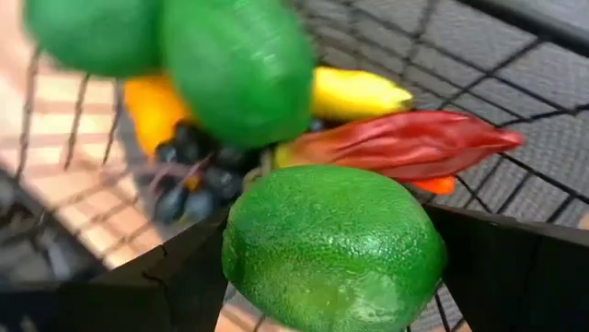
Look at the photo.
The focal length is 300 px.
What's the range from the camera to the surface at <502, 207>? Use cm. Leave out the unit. 19.2
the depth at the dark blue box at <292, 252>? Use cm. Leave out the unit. Dark blue box not found
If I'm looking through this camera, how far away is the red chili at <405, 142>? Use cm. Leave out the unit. 15.4
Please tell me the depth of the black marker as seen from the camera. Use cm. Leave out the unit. Black marker not visible
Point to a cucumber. Not found
